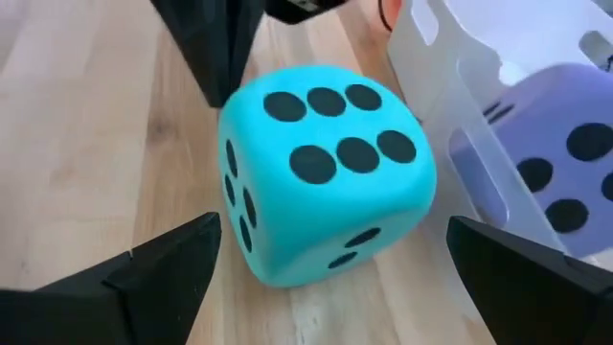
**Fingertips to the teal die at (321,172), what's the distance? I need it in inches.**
I estimate 0.8 inches.

